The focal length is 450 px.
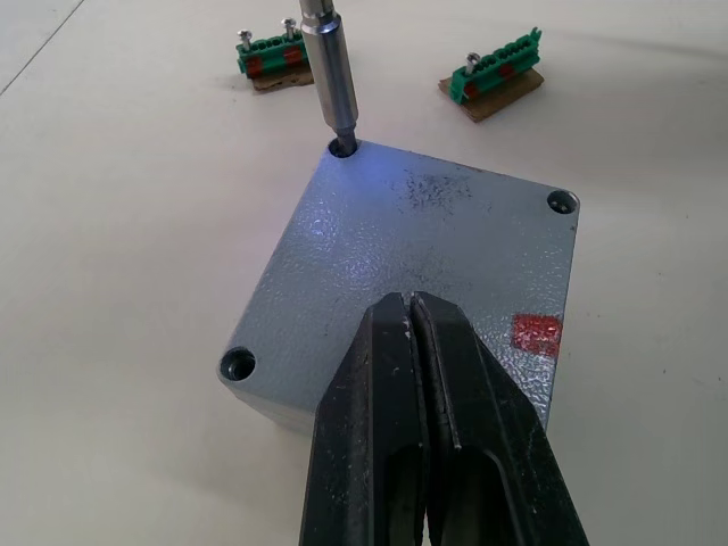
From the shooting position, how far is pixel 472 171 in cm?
11.7

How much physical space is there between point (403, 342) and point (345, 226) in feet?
0.141

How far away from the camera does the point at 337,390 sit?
0.073 meters

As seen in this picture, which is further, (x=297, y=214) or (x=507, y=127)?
(x=507, y=127)

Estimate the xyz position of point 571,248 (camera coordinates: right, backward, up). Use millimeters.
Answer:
(50, -107, 5)

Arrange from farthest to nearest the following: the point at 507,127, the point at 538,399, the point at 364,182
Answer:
the point at 507,127 → the point at 364,182 → the point at 538,399

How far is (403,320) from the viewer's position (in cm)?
8.5

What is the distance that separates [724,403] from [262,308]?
0.456 ft

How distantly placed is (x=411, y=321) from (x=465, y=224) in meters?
0.034

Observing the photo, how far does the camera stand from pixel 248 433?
0.432ft

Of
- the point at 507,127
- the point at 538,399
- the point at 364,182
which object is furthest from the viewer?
the point at 507,127

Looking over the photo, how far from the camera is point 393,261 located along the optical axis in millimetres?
106

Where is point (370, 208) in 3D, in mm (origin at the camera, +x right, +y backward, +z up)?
(2, -113, 16)

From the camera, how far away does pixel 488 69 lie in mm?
188

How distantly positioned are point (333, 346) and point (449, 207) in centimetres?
4.6

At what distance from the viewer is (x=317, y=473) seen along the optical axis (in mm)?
58

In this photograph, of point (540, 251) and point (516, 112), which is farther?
point (516, 112)

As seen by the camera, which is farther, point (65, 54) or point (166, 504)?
point (65, 54)

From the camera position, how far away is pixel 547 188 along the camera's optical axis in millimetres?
114

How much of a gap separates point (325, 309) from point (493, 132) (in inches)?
5.17

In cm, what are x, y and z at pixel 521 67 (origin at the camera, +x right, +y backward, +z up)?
(7.0, -19.7, 9.0)

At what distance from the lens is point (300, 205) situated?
0.113 meters
